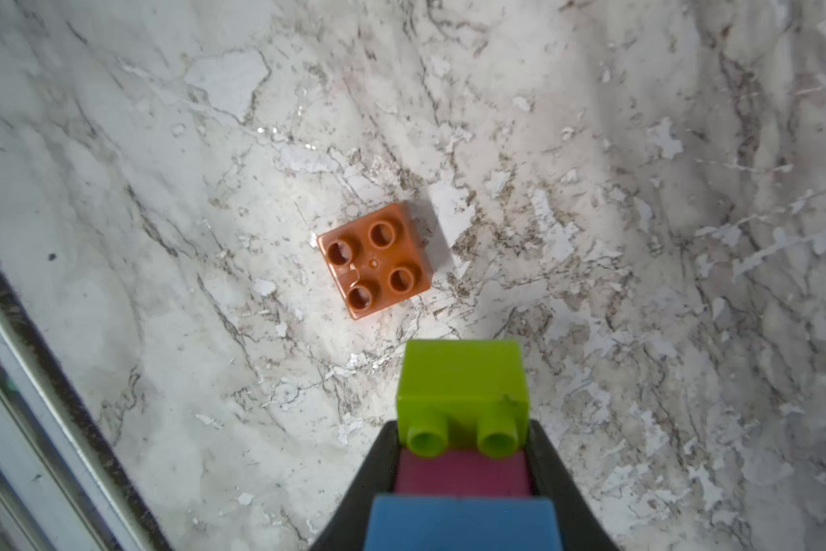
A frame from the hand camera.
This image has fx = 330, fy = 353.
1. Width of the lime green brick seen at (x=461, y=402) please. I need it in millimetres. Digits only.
30
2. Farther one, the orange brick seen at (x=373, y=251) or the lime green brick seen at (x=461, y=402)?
orange brick
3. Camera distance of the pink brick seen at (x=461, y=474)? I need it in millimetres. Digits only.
75
